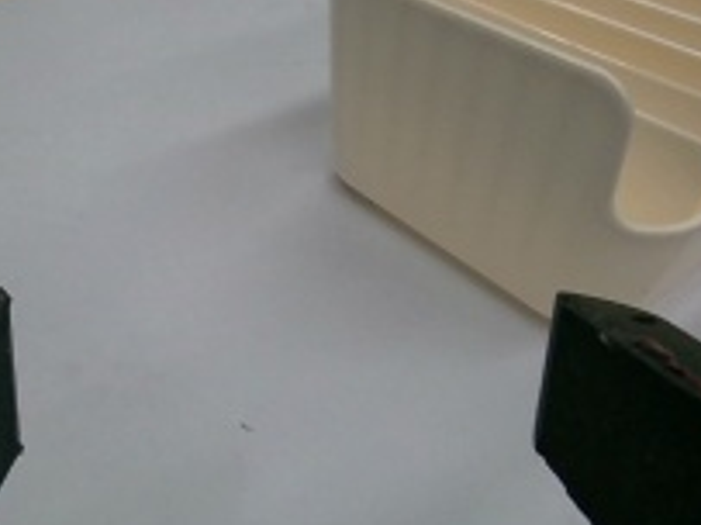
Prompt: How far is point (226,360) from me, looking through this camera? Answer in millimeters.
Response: Roughly 239 mm.

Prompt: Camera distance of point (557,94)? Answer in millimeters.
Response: Roughly 217 mm.

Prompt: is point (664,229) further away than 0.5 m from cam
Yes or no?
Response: No.

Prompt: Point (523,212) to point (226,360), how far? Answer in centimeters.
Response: Roughly 10.4 cm.

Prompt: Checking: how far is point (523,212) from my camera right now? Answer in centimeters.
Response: Roughly 24.7 cm.

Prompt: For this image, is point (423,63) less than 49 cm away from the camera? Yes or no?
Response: Yes.

